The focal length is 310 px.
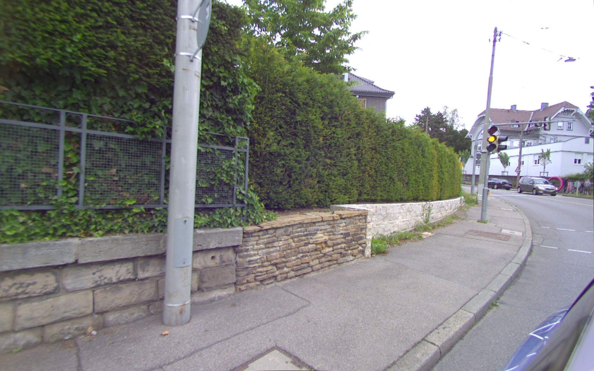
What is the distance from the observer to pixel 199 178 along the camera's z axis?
333 cm

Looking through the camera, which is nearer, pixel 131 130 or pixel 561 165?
pixel 131 130

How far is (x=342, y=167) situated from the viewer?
6204 mm

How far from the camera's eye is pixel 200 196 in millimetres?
3372

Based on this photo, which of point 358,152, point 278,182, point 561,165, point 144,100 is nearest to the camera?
point 144,100

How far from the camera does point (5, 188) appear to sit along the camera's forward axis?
242 cm

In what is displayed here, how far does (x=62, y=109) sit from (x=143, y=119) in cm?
64

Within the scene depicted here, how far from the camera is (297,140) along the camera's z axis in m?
5.13

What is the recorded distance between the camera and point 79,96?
107 inches

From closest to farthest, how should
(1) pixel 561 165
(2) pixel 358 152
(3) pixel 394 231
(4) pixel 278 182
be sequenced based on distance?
(4) pixel 278 182, (2) pixel 358 152, (3) pixel 394 231, (1) pixel 561 165

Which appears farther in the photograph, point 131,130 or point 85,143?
point 131,130

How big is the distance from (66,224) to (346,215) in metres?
3.56

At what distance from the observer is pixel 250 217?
372 cm

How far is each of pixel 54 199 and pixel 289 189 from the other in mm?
3139

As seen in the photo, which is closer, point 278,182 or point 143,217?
point 143,217

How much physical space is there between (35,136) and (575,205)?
79.3ft

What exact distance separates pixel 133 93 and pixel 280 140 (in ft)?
7.88

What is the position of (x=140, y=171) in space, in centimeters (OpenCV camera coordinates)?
(-152, -10, 306)

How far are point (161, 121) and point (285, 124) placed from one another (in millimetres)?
2290

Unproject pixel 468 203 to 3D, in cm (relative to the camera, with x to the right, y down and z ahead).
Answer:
(911, 109, 1597)

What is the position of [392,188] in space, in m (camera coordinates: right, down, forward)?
(2.64, 0.17, 8.15)

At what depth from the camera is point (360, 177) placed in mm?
6969

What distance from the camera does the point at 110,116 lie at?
286cm
